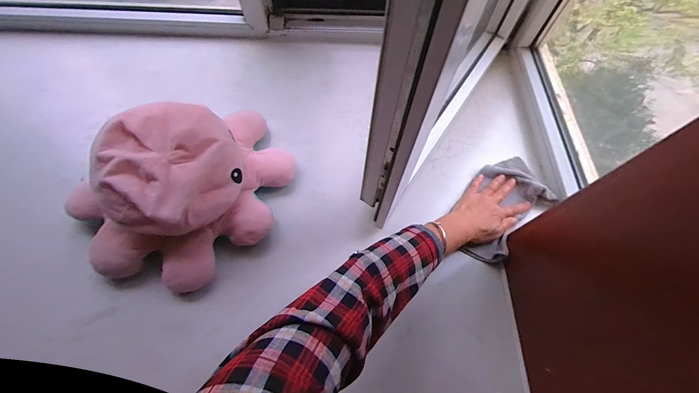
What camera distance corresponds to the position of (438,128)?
1.735ft

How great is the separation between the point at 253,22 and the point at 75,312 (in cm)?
67.5

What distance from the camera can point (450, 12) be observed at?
17.8cm

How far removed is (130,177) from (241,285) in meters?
0.228

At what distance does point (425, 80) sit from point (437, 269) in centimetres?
32.9

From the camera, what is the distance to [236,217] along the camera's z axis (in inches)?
19.11

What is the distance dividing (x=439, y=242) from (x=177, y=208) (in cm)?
36.6

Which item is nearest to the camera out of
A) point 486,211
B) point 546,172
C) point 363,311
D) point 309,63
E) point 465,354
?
point 363,311

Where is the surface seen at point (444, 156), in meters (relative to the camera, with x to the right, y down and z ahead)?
(0.187, -0.079, 0.595)

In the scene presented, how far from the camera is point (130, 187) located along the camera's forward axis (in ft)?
1.359

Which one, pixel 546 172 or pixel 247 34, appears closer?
pixel 546 172

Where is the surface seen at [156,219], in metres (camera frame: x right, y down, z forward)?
(-0.266, 0.031, 0.417)

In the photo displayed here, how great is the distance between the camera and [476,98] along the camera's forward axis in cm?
67.1

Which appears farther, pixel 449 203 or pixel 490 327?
pixel 449 203

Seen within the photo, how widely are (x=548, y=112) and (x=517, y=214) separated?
0.231 metres

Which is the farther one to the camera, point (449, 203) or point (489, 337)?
point (449, 203)

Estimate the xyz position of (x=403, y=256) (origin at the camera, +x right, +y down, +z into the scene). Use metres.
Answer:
(0.069, 0.076, 0.384)

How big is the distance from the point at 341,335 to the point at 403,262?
13.3 cm

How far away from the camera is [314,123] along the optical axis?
626mm

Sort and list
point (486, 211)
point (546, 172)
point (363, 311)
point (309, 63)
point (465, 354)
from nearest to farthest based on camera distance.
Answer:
point (363, 311) → point (465, 354) → point (486, 211) → point (546, 172) → point (309, 63)

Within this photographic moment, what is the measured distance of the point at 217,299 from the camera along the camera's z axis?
0.485 m

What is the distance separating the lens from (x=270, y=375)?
222mm

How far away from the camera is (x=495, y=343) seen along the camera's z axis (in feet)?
1.454
